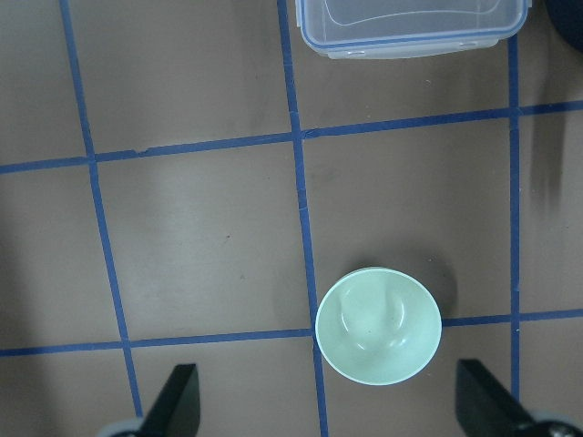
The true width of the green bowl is 13.4 centimeters.
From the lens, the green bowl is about 51.0 centimeters away.
